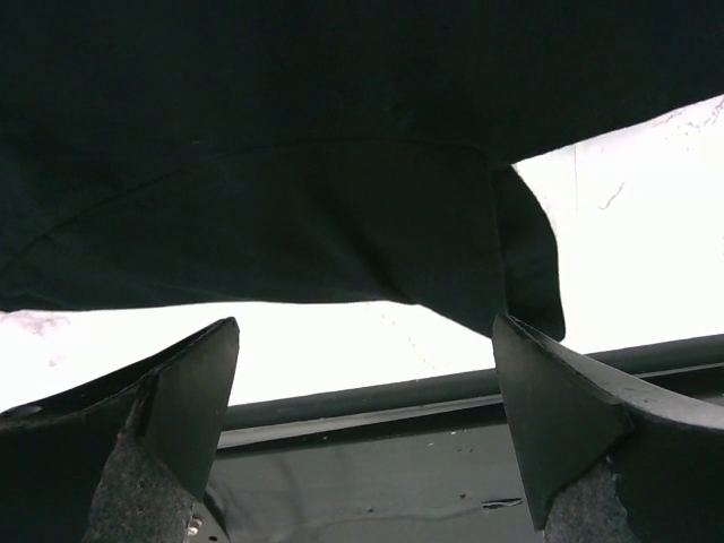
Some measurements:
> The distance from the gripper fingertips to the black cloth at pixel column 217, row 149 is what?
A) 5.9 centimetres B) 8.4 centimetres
B
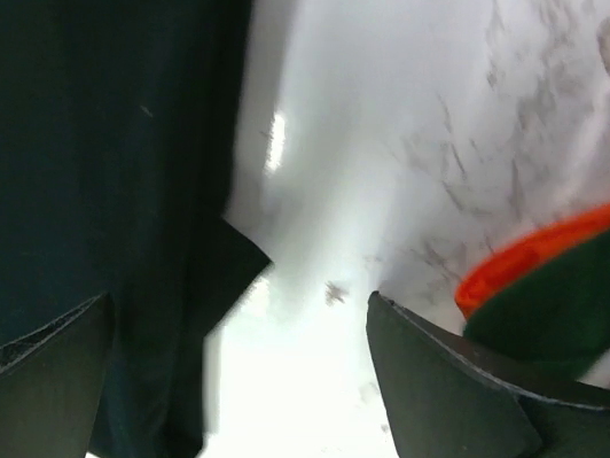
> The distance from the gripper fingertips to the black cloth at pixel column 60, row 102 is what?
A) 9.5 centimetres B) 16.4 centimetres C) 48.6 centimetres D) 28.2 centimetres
A
